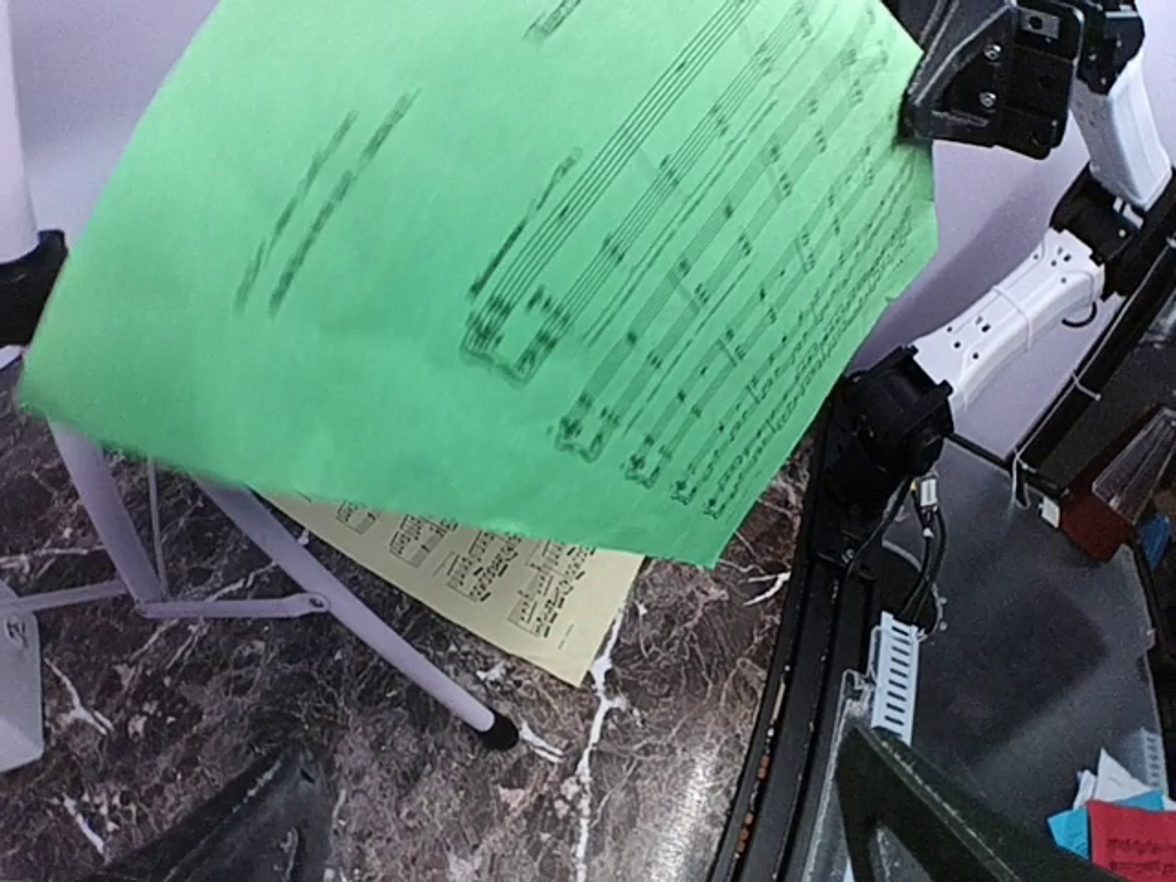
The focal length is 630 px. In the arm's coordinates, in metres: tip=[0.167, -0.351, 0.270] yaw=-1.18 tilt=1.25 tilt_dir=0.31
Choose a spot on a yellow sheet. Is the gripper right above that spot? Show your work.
Yellow sheet: at (498, 572)
Going straight down, the gripper lands: below the picture
Offset right in the picture ~ 0.005 m
Offset up in the picture ~ 0.221 m
Picture right, in the arm's axes = (cos(yaw), sin(yaw)) = (cos(-1.18), sin(-1.18)) = (0.381, -0.925)
Picture up, in the arm's axes = (-sin(yaw), cos(yaw)) = (0.925, 0.381)
Move = offset right * picture right + offset up * picture up = 0.005 * (0.381, -0.925) + 0.221 * (0.925, 0.381) = (0.206, 0.080) m
Goal = tip + move = (0.167, -0.351) + (0.206, 0.080) = (0.373, -0.271) m
Length of the move = sqrt(0.206**2 + 0.080**2) = 0.221 m
Lined up (within 0.02 m)? 0.221 >= 0.02, so no
